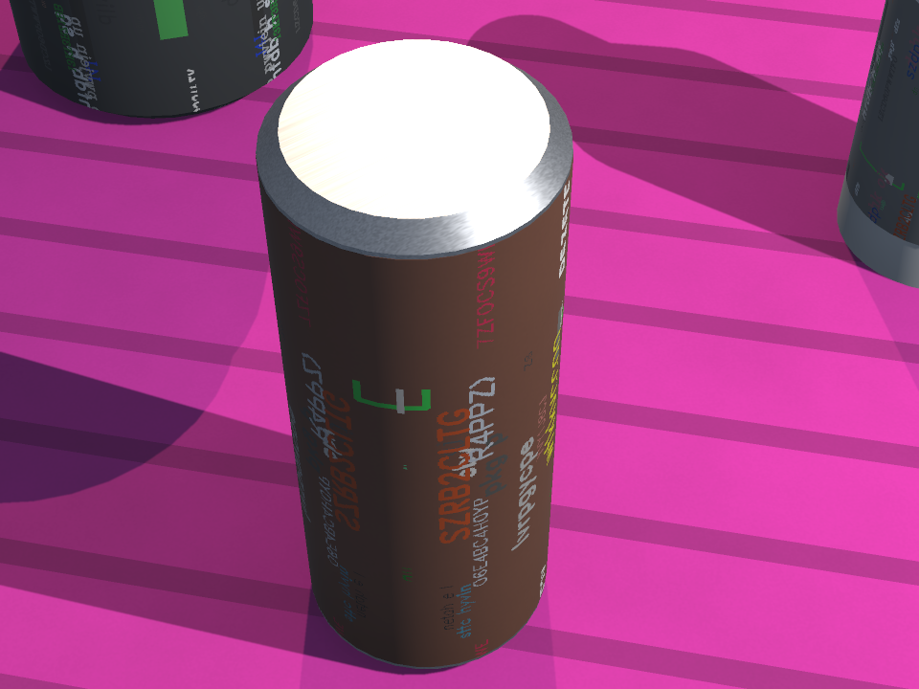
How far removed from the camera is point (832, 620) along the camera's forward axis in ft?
1.18

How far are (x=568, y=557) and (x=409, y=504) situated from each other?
7.9 centimetres

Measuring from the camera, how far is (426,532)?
310mm

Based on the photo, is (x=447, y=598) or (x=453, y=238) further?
(x=447, y=598)

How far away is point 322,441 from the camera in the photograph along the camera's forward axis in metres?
0.30

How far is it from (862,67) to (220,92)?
7.53 inches

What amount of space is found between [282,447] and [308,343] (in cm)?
11.7

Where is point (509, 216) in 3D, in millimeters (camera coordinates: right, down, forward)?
(8, -20, 257)

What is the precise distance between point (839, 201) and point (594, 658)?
6.27 inches

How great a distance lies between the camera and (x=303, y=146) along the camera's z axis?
0.868 feet

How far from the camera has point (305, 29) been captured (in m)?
0.48

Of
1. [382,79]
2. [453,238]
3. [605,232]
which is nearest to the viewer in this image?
[453,238]

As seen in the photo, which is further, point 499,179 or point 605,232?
point 605,232

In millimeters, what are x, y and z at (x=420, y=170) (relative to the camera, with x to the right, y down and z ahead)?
(-6, -28, 261)

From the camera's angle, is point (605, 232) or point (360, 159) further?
point (605, 232)

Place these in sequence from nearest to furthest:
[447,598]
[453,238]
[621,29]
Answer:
[453,238], [447,598], [621,29]

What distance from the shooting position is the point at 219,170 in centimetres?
45.9

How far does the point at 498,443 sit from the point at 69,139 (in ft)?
0.73

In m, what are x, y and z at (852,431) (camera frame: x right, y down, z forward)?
(0.096, 0.021, 0.396)

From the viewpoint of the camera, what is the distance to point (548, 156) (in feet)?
0.86

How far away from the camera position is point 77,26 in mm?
445

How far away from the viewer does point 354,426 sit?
28.9cm

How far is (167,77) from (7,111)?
5.5 centimetres
